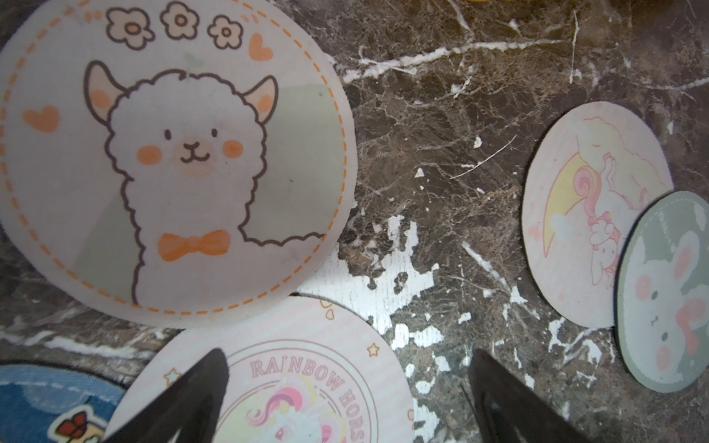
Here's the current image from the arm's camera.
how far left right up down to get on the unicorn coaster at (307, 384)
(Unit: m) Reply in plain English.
Adjust 0.03 meters left and 0.07 meters down.

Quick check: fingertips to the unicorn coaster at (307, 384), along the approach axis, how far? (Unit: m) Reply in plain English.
0.03 meters along the approach axis.

